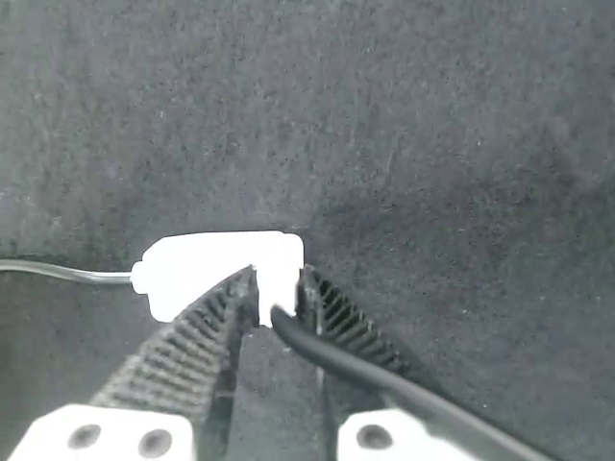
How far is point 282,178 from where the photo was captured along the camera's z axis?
15.5cm

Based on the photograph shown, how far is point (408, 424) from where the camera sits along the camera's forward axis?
0.248 feet

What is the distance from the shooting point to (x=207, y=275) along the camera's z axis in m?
0.135

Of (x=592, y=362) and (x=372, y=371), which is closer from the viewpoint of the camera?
(x=372, y=371)

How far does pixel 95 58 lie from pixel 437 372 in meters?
0.169

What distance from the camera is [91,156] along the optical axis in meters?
0.159

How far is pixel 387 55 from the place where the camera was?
0.142m

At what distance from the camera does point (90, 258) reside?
0.559 ft

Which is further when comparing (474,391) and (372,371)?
(474,391)

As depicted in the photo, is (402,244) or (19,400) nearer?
(402,244)

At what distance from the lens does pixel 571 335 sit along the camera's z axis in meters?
0.161

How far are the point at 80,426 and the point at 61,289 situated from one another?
116mm

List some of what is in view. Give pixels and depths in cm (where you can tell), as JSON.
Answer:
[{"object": "thin wire", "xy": [67, 274]}, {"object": "white plug", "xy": [207, 270], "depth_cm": 13.5}]

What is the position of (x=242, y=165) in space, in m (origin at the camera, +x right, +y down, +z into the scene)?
(-0.021, -0.021, 0.155)

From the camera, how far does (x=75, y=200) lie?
0.164m

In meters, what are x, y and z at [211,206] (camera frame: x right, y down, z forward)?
(-0.033, -0.006, 0.160)

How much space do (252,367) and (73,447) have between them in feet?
0.352

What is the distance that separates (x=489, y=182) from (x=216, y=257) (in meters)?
0.095
